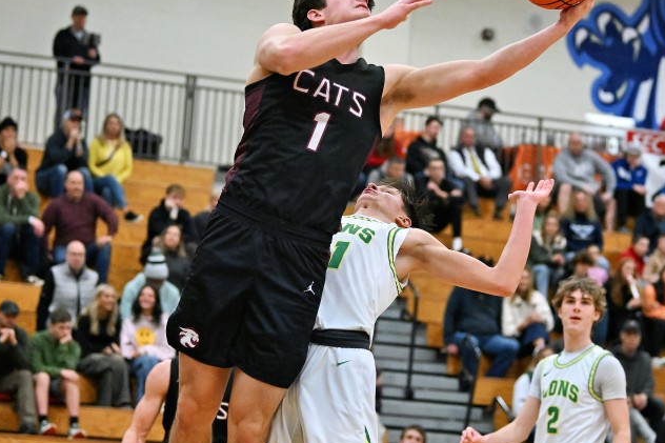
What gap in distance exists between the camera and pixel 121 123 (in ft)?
60.3

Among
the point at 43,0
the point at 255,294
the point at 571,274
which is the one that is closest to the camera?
the point at 255,294

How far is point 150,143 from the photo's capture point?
20.1 metres

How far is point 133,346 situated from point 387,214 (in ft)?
28.6

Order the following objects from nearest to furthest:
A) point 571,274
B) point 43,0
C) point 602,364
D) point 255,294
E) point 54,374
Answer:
1. point 255,294
2. point 602,364
3. point 54,374
4. point 571,274
5. point 43,0

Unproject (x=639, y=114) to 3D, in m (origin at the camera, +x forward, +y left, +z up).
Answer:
(23.74, -5.44, 1.91)

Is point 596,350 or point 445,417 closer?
point 596,350

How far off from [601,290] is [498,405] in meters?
6.07

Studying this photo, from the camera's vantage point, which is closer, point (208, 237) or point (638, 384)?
point (208, 237)

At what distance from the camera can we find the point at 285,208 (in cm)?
514

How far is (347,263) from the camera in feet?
18.9

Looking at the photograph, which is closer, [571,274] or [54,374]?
[54,374]

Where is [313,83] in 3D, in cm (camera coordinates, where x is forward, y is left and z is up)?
(525, 7, 53)

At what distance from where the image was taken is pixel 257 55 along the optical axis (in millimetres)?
5218

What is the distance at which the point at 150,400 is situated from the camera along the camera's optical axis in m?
7.39

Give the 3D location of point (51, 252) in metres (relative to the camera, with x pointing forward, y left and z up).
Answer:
(16.33, 3.34, -0.36)

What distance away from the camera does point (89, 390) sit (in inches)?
562

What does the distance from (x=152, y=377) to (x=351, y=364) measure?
203 centimetres

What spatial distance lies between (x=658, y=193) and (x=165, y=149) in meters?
7.66

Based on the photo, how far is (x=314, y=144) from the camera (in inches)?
204

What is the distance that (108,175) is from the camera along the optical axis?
17809 mm

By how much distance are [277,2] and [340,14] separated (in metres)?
17.3

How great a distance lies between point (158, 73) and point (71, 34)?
164cm
